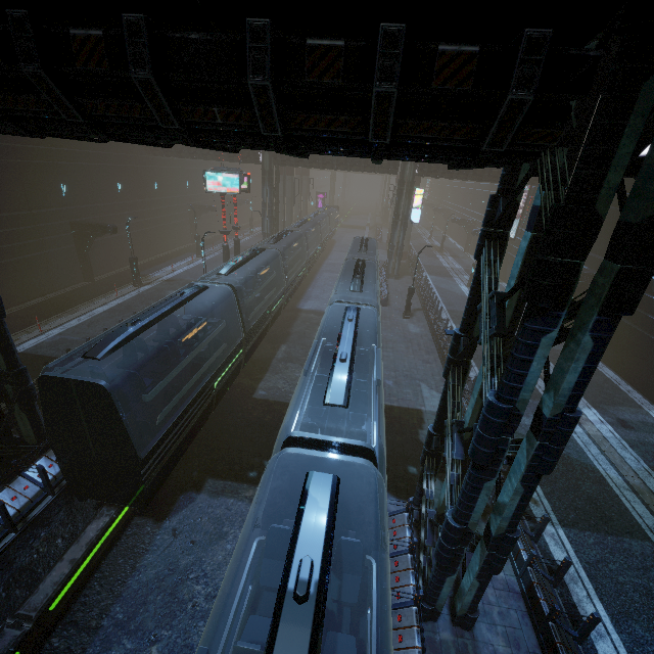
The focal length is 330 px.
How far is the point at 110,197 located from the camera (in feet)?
97.5

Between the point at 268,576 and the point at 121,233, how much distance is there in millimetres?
34627

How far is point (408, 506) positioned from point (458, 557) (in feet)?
9.50

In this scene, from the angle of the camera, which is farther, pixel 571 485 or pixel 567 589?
pixel 571 485

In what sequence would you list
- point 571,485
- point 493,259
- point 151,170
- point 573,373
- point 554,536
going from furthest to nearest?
point 151,170
point 571,485
point 554,536
point 493,259
point 573,373

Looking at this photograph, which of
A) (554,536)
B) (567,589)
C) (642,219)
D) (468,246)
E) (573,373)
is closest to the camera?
(642,219)

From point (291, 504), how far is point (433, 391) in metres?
11.7

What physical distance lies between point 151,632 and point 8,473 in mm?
7281

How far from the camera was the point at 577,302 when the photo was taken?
5152 millimetres

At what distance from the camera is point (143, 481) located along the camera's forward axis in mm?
9562

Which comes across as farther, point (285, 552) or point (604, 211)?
point (285, 552)

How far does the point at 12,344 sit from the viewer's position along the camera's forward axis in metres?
9.88

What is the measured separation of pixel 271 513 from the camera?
7352mm

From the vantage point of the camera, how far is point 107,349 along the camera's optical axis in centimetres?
905

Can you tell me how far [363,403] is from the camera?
9375mm

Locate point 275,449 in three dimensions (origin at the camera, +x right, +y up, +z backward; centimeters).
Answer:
(-223, -528, -1413)

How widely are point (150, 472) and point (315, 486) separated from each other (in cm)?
700

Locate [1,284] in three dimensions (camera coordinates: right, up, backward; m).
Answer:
(-21.49, 2.80, -21.59)

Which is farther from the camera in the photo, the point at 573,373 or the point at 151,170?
the point at 151,170

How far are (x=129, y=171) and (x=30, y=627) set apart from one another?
34313mm

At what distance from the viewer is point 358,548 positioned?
550 centimetres

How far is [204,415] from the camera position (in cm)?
1338

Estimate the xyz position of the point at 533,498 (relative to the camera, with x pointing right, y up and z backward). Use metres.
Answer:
(7.31, -6.05, -11.55)
